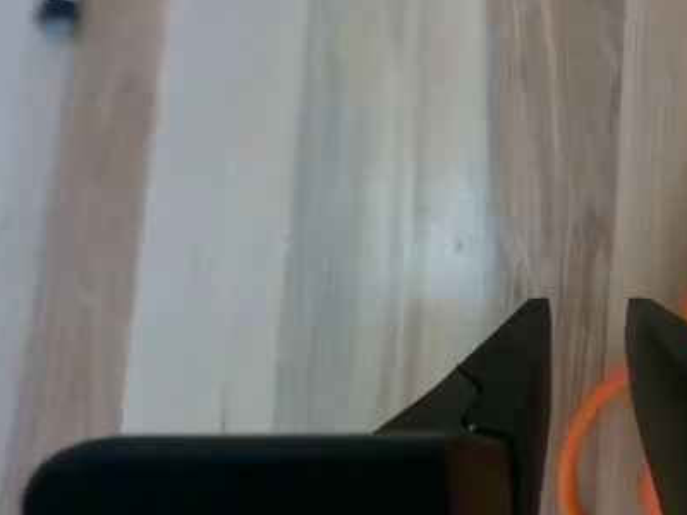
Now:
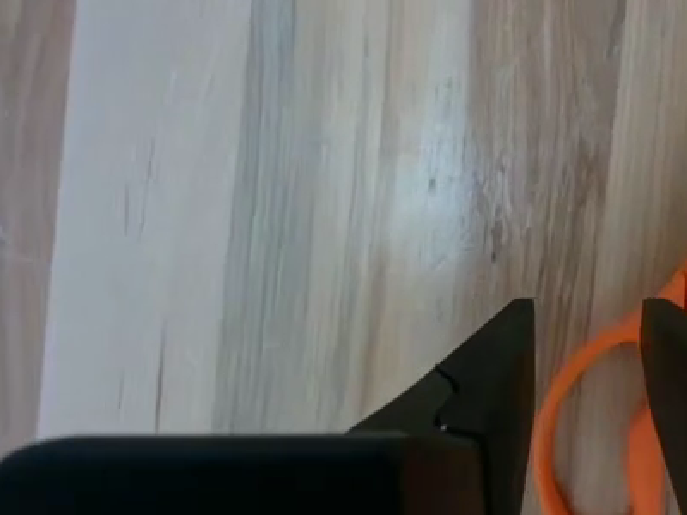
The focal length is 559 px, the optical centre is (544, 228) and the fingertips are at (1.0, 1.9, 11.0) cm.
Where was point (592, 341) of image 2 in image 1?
[606, 380]
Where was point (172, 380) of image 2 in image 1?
[234, 425]
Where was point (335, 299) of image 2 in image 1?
[378, 351]
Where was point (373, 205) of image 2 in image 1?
[409, 268]
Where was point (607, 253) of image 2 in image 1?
[616, 301]
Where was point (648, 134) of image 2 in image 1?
[647, 195]
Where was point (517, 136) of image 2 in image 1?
[533, 203]
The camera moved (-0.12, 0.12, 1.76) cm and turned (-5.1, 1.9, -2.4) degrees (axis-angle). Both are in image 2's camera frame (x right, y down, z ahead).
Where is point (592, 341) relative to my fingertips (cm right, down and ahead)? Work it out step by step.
Match in image 1: (606, 380)
Lens distortion: small, but the parallax is too slight for a reliable depth
Depth by eye ≈ 12.7 cm
Right of the camera = (x − centre x) × depth / focal length = (592 − 544) × 12.7 / 559 = 1.1 cm
Down from the camera = (y − centre y) × depth / focal length = (341 − 228) × 12.7 / 559 = 2.6 cm
From the fingertips = (right, down, depth) − fingertips = (1.1, 2.6, 12.7) − (1.0, 1.9, 11.0) = (0.1, 0.7, 1.7) cm
Between the fingers? maybe
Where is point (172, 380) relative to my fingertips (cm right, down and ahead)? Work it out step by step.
Match in image 1: (234, 425)
Lens distortion: small
Corrected for the turn = (234, 425) rotated by (5.1, -1.9, 2.4) degrees = (211, 361)
Parallax in x = 211 − 172 = 39 px
Pixels from centre = 211 − 544 = -333 px
Depth = (focal length × move right − pixels from centre × move ahead) / parallax = (559 × (-0.12) − (-333) × 1.76) / 39 = (-67.08 − (-586.08)) / 39 = 519 / 39 = 13.3 cm
Right of the camera ≈ -9.0 cm
Down from the camera ≈ 3.7 cm
From the fingertips = (right, down, depth) − fingertips = (-9.0, 3.7, 13.3) − (1.0, 1.9, 11.0) = (-10.0, 1.8, 2.3) cm
Between the fingers? no
